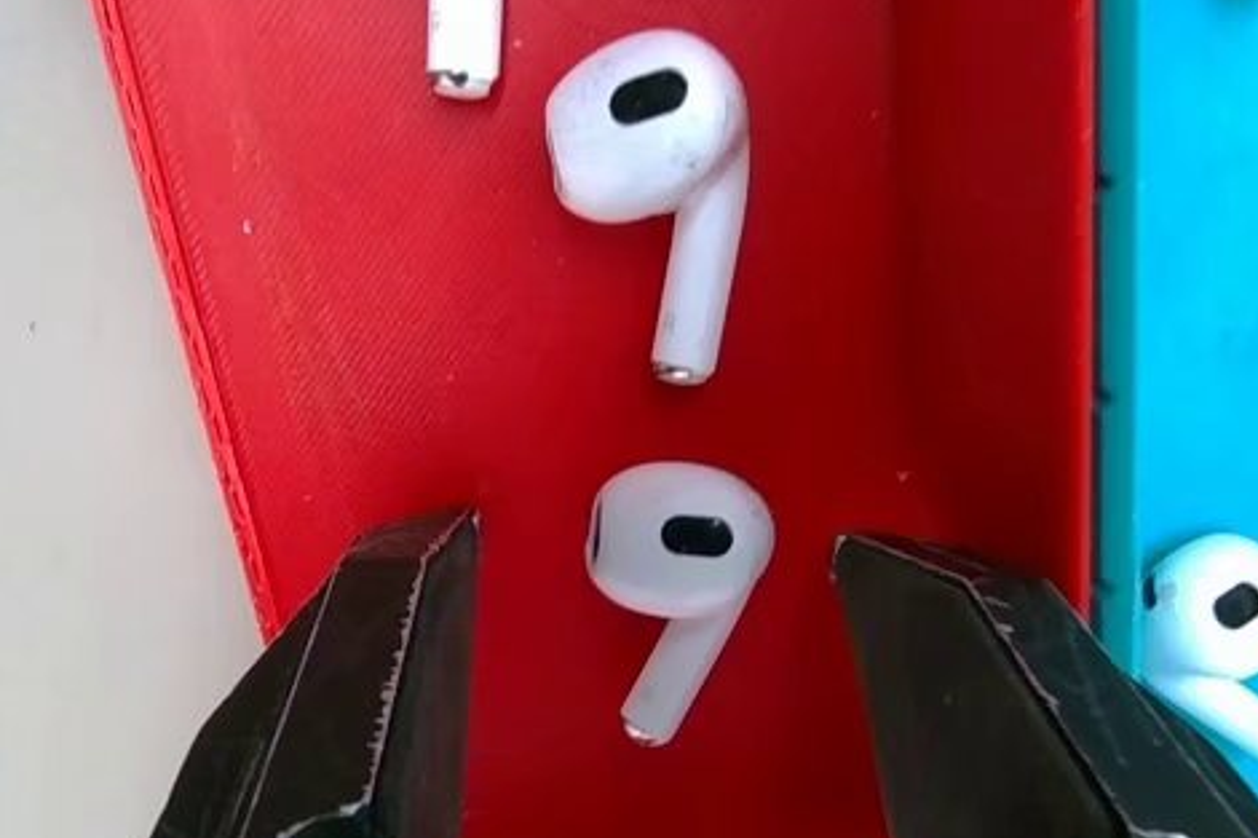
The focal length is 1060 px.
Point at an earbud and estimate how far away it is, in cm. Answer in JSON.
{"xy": [646, 116], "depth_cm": 8.7}
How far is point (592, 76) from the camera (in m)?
0.09
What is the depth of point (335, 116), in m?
0.09
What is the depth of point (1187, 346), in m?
0.11
